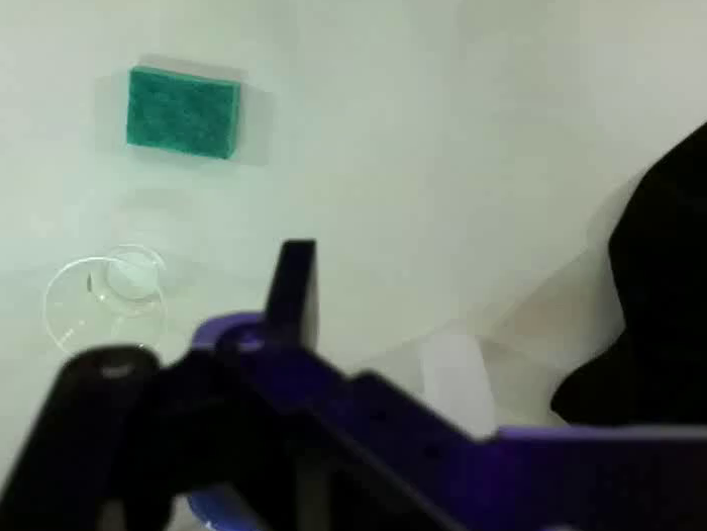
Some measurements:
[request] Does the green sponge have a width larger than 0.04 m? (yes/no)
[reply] Yes
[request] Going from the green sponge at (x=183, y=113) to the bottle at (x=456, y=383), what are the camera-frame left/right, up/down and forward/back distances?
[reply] Right by 0.213 m; down by 0.211 m; forward by 0.001 m
